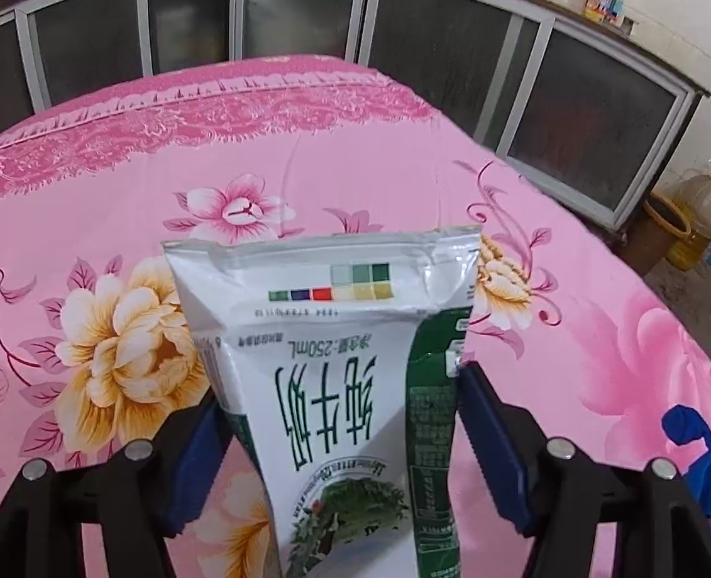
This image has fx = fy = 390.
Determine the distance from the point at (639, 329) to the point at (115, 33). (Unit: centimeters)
157.6 centimeters
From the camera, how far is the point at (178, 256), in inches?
3.3 inches
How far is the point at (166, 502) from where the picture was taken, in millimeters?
62 millimeters
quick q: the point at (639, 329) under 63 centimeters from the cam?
yes
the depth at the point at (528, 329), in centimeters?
26.2 centimeters
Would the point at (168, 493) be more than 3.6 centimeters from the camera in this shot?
yes
